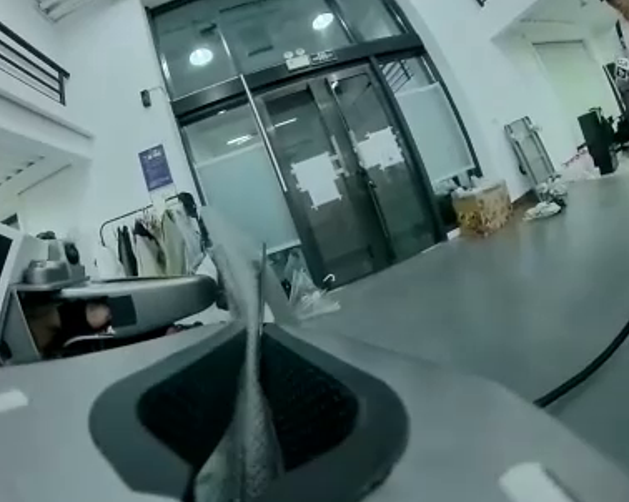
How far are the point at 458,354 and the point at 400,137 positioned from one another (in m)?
2.512

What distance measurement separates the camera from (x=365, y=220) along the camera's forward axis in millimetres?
2986

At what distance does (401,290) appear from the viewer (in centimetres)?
244.7

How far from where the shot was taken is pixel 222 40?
2372 millimetres

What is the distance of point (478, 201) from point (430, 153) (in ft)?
2.900

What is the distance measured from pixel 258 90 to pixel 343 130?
1130 millimetres

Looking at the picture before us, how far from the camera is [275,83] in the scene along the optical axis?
2.533m

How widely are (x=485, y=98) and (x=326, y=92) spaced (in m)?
2.189

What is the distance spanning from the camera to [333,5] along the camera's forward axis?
2.572 metres

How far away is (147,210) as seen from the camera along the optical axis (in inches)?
79.40

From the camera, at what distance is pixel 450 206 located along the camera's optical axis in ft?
10.539

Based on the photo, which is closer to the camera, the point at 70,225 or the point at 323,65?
the point at 70,225

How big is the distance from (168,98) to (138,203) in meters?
1.320

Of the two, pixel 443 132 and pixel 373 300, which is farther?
pixel 443 132

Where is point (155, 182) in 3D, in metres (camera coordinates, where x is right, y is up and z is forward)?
(-1.622, 0.670, 2.176)

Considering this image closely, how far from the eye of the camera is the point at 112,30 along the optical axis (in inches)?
68.12

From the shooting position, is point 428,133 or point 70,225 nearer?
point 70,225

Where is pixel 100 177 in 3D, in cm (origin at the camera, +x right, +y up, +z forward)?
(-230.7, 72.5, 203.3)

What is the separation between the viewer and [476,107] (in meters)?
2.775

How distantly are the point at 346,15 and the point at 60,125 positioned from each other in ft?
12.746

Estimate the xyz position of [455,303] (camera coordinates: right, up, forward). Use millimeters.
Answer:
(1071, -420, 1898)
